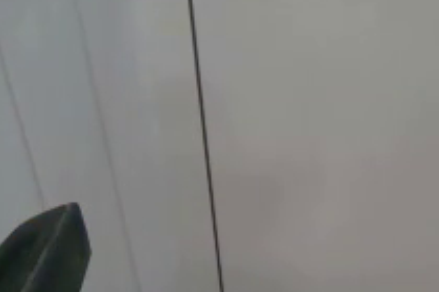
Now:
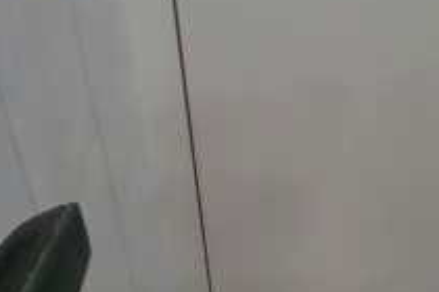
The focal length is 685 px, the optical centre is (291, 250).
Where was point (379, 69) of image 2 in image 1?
[392, 243]
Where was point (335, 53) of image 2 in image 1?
[353, 231]
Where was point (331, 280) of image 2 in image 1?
out of view
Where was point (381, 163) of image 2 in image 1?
out of view
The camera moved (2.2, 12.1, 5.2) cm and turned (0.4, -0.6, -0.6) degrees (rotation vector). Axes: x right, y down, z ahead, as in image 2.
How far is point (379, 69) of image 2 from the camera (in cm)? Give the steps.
In image 1: (392, 243)
Lens distortion: small
Without the rotation = (392, 243) rotated by (-0.4, 0.6, 0.6) degrees = (399, 249)
Disparity in y = 249 − 69 = 180 px
Pixels from centre = 249 − 250 = -1 px
Depth = (focal length × move down − pixels from centre × move ahead) / disparity = (685 × 12.1 − (-1) × 5.2) / 180 = (8288.5 − (-5.2)) / 180 = 8293.7 / 180 = 46.1 cm
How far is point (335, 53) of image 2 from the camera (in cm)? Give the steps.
In image 1: (353, 231)
Lens distortion: small
Without the rotation = (353, 231) rotated by (-0.4, 0.6, 0.6) degrees = (360, 236)
Disparity in y = 236 − 53 = 183 px
Pixels from centre = 236 − 250 = -14 px
Depth = (focal length × move down − pixels from centre × move ahead) / disparity = (685 × 12.1 − (-14) × 5.2) / 183 = (8288.5 − (-72.8)) / 183 = 8361.3 / 183 = 45.7 cm
